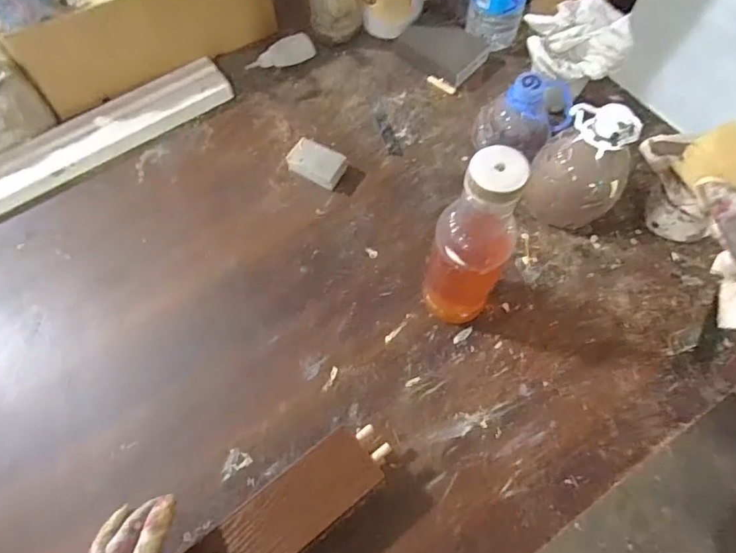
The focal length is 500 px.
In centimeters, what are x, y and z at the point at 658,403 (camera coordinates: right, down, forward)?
(26.7, 11.7, 47.3)

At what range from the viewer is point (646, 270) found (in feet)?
1.742

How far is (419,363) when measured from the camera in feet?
1.603

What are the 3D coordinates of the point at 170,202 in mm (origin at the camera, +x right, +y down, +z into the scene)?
(-225, -84, 563)

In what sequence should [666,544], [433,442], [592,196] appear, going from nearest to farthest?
[433,442] < [592,196] < [666,544]

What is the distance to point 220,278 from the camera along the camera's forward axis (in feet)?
1.741

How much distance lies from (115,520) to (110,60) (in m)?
0.513

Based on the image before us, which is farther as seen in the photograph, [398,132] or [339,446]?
[398,132]

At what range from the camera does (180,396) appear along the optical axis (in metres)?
0.481

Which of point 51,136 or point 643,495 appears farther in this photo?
point 643,495

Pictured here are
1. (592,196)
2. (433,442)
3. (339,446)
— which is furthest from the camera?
(592,196)

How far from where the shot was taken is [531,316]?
51.1 cm

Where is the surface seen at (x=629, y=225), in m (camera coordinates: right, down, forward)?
(0.279, -0.054, 0.554)

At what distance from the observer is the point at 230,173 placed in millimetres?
582

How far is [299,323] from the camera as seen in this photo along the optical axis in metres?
0.506

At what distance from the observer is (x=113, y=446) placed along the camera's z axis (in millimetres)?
456

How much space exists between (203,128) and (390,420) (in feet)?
1.346

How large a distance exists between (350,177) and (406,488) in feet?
1.102

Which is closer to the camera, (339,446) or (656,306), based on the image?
(339,446)

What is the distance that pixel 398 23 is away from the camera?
0.640m

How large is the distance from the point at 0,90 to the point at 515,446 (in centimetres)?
63.8

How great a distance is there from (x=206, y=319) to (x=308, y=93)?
312mm

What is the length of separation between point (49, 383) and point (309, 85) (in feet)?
1.479
